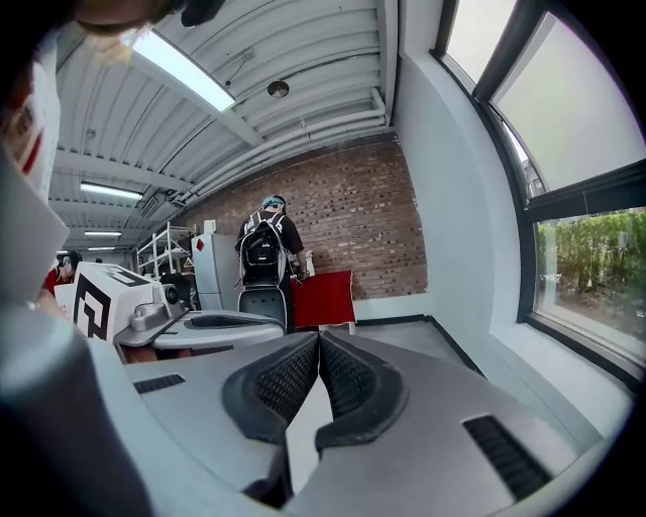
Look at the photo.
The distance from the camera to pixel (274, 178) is 7.1 feet.
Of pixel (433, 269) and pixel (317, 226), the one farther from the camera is pixel (317, 226).
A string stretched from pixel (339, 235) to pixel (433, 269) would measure 3.9 feet.
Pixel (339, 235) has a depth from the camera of 6.4 feet.
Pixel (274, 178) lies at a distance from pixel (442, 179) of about 7.1 feet.
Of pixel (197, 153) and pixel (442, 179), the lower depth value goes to pixel (442, 179).
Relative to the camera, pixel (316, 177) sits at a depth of 6.5 feet.
